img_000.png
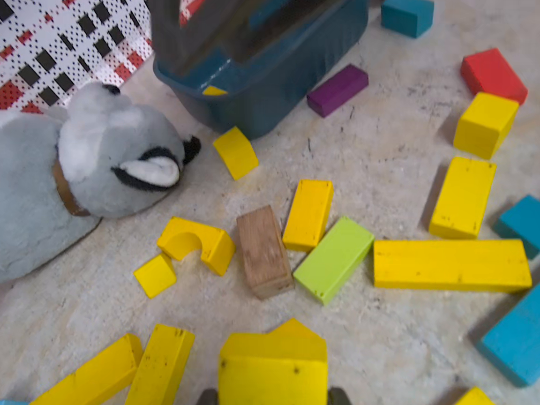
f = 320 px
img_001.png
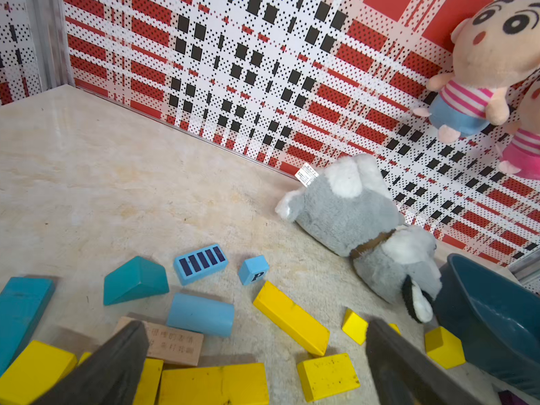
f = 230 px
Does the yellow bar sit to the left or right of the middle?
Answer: left
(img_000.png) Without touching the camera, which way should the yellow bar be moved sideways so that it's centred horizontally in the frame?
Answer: left
